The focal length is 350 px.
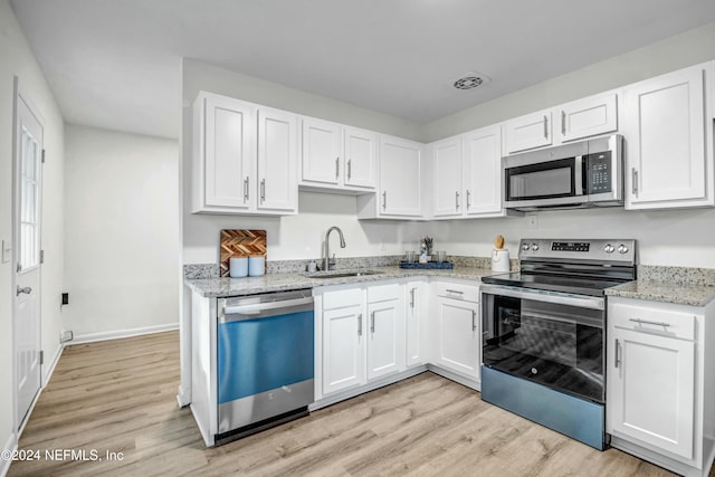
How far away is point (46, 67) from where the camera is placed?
8.84ft

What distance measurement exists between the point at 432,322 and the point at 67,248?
4064mm

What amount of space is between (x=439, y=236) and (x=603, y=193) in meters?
1.75

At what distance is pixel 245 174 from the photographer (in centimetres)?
247

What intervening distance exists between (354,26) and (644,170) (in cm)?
203

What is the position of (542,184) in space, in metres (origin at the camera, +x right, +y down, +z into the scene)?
(1.39, -0.40, 2.61)

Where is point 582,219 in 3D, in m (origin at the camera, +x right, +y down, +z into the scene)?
(1.75, -0.15, 2.70)

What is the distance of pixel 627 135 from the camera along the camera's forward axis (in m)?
2.23

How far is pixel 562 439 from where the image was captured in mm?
2084

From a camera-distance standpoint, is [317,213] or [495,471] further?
[317,213]

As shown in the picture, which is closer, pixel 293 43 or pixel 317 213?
pixel 293 43

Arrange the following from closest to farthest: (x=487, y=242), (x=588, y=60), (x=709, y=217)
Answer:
(x=709, y=217), (x=588, y=60), (x=487, y=242)

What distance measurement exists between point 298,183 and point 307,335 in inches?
45.6

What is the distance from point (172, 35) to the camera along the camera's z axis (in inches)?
89.3

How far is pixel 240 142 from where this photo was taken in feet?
8.02

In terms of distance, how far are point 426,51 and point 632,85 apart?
1.34m

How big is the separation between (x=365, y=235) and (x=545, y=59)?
2082 mm

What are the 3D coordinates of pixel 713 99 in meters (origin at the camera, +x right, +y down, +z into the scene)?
(1.97, -0.77, 1.92)

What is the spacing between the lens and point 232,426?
2055 mm

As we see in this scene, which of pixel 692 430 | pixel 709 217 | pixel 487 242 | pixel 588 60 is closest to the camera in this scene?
pixel 692 430

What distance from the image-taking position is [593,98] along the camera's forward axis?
237cm

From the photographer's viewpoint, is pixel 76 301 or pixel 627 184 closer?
pixel 627 184

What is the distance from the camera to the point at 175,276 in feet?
14.9
